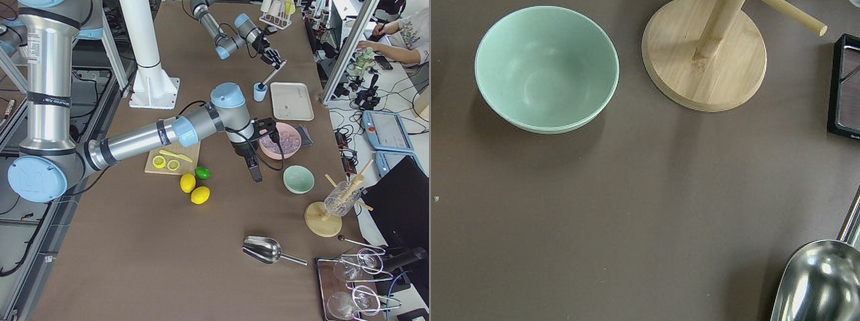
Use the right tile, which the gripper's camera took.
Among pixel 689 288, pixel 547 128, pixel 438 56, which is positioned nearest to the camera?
pixel 547 128

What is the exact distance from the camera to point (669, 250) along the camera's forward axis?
458 mm

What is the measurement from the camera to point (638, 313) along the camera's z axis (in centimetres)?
43.7

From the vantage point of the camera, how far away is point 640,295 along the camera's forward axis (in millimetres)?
442

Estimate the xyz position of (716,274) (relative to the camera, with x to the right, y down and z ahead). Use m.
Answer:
(0.072, 0.116, 0.458)

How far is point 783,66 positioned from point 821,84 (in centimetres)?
5.2

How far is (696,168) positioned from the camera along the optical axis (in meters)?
0.488

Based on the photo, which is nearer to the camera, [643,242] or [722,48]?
[643,242]

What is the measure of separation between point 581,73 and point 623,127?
7.2 centimetres

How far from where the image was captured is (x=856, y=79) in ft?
1.783

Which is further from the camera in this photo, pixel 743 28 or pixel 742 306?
pixel 743 28

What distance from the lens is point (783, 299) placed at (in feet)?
1.422

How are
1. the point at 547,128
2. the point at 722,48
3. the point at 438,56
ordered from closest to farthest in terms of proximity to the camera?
the point at 547,128 < the point at 438,56 < the point at 722,48

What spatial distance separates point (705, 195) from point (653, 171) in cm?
6.2

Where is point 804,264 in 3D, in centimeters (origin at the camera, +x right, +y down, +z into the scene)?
(15.8, 10.4, 44.5)

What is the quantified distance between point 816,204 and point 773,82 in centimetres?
15.2

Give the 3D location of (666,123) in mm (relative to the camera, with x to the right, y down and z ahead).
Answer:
(23, -41, 498)

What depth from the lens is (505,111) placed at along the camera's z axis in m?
0.432

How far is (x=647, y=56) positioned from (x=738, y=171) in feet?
0.542

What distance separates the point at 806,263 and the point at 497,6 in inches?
17.03

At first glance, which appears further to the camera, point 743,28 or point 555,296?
point 743,28

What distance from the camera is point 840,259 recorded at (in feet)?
1.456

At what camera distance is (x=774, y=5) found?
38.2 cm
